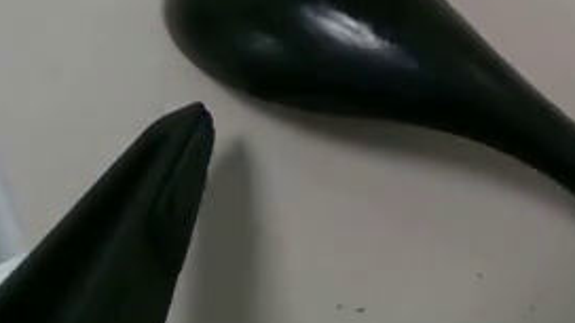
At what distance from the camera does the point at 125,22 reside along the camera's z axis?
0.493ft

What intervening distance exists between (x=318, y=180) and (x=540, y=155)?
4.5 centimetres

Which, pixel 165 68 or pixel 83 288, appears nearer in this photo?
pixel 83 288

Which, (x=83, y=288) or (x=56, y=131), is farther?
(x=56, y=131)

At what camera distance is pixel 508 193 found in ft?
0.44

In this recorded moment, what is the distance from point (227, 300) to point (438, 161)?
4.9 centimetres

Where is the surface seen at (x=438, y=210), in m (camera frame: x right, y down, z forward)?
(0.030, 0.010, 0.134)

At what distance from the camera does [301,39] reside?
12.2cm

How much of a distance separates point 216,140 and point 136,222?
47mm

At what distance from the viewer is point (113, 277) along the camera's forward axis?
0.09 metres

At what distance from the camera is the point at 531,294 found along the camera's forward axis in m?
0.13

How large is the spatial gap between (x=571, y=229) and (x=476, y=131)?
34mm

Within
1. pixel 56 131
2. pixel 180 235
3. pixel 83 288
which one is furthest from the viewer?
pixel 56 131

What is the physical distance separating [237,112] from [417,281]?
49 mm

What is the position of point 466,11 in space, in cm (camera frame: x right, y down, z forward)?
(3.8, -3.3, 14.5)

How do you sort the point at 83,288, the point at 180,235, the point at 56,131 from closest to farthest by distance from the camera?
the point at 83,288, the point at 180,235, the point at 56,131

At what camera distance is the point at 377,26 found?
0.12 m

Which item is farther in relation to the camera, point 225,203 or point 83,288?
point 225,203

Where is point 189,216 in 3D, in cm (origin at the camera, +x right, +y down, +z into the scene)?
(-1.5, 0.9, 11.6)

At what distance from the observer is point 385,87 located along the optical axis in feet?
0.39

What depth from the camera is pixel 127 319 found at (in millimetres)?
93

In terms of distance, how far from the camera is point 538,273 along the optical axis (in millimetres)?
129

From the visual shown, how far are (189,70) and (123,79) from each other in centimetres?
1.3
